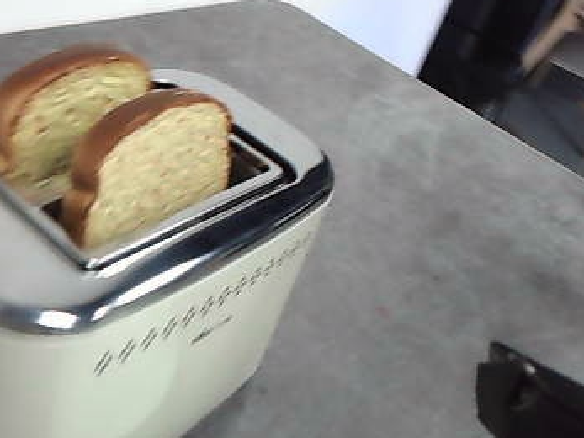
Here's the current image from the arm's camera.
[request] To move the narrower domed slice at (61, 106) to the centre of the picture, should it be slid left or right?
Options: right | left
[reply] right
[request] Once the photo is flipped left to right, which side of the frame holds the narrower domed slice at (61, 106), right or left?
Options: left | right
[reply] right
